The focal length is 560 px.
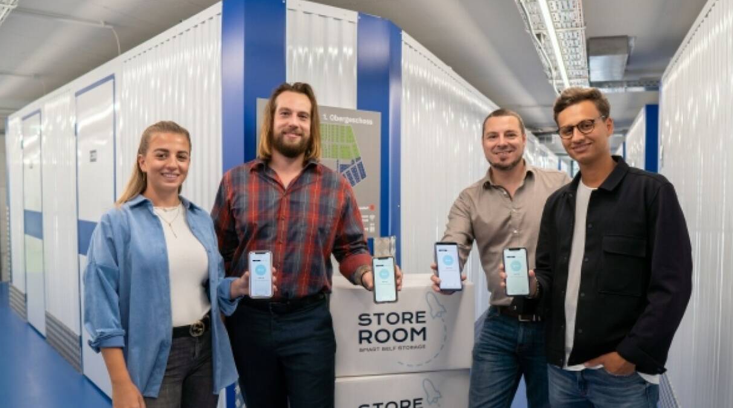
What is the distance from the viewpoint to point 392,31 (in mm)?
3730

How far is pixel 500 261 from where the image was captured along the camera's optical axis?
8.16 ft

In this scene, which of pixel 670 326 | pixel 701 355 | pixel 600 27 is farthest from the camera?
pixel 600 27

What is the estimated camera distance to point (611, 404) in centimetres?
186

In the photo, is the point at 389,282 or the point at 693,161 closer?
the point at 389,282

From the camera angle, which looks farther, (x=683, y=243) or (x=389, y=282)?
(x=389, y=282)

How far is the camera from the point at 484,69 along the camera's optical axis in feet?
25.3

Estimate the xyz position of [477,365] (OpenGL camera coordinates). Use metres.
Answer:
(0.50, -0.72, -2.46)

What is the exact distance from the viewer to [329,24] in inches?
134

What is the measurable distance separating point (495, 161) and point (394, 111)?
1.33m

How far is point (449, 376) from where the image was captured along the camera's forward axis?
2451mm

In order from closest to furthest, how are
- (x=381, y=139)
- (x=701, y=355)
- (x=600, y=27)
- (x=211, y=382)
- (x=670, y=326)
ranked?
(x=670, y=326)
(x=211, y=382)
(x=701, y=355)
(x=381, y=139)
(x=600, y=27)

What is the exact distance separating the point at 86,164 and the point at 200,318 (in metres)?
3.51

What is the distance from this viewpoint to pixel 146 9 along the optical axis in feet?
17.5

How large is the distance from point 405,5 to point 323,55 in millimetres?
2064

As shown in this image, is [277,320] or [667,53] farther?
[667,53]

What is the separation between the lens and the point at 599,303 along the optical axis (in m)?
1.85

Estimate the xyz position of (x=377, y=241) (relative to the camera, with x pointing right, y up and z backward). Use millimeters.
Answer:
(72, -246, -3631)

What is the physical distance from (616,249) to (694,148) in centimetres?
202

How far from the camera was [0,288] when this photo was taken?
407 inches

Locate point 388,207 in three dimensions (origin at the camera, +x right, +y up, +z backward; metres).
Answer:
(0.15, -0.02, -3.68)

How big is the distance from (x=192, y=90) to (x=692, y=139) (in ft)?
10.3

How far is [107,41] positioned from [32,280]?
3108mm
